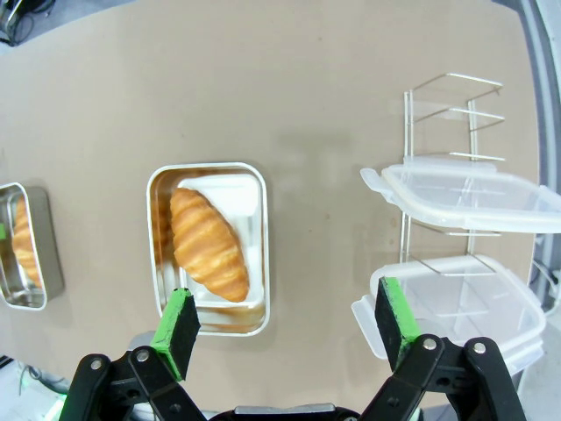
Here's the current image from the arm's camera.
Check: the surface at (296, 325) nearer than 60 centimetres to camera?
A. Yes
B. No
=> A
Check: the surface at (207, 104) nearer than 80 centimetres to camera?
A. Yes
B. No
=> A
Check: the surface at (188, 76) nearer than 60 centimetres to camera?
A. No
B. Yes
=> B
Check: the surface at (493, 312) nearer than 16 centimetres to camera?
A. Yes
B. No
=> B
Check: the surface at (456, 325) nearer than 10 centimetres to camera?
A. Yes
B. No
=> B
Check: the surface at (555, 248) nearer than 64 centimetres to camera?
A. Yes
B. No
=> B
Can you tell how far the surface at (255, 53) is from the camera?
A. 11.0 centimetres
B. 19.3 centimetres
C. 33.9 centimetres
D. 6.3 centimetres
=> C
